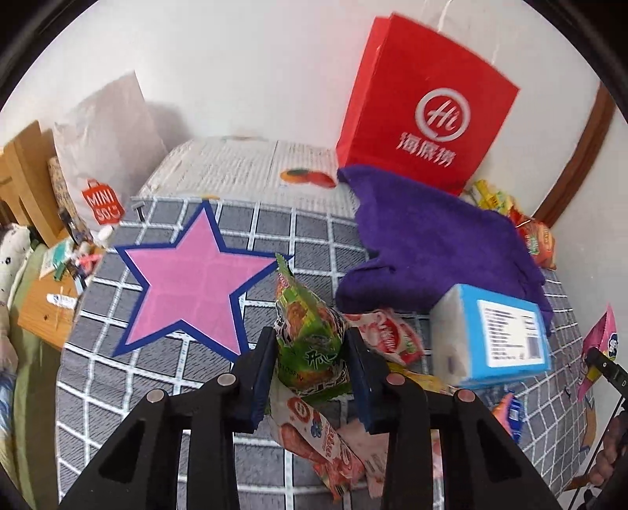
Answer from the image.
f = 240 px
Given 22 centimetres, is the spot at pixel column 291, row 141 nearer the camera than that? No
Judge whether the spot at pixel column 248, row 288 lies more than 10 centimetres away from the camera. Yes
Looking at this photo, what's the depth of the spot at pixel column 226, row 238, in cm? 23.9
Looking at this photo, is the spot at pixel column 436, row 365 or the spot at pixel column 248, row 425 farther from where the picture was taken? spot at pixel column 436, row 365
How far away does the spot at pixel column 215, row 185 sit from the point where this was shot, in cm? 29.0
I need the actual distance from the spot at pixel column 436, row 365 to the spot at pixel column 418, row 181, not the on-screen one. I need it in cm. 27.5
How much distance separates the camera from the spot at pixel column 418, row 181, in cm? 33.3
